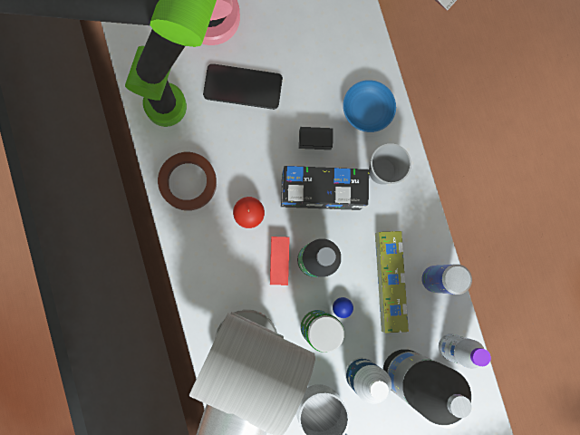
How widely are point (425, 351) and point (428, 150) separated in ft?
3.513

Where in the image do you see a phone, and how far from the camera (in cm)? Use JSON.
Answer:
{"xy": [243, 86], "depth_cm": 118.9}

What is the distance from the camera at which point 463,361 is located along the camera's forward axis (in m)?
1.051

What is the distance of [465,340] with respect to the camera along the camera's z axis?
1.069 metres

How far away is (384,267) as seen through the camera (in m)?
1.141

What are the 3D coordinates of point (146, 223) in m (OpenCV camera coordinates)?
(-0.485, 0.020, 2.008)

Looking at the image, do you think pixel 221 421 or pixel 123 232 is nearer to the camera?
pixel 221 421

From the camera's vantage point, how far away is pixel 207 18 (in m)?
0.672

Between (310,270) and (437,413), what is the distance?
303 mm

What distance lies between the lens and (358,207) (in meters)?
1.149

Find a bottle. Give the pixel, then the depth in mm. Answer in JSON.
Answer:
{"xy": [319, 258], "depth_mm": 978}

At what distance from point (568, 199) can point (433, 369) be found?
1.424 m

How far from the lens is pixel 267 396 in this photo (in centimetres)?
57.1

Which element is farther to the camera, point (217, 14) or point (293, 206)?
point (293, 206)

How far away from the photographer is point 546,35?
2164 millimetres

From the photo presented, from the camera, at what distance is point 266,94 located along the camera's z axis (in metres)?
1.190

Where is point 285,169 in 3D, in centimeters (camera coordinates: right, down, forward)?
(-0.9, -8.7, 109.1)

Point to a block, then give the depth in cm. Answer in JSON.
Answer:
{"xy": [279, 261], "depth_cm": 114.3}

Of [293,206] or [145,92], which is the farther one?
[293,206]

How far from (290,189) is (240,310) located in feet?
0.827
